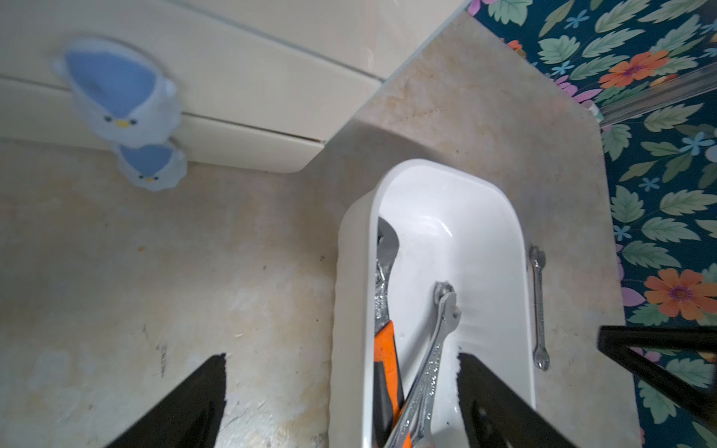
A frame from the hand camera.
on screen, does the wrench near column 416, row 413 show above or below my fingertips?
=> below
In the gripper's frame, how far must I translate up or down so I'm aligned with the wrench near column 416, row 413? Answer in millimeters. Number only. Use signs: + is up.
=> -135
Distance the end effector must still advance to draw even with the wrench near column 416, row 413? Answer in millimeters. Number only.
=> 56
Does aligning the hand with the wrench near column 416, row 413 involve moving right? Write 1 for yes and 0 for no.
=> 1
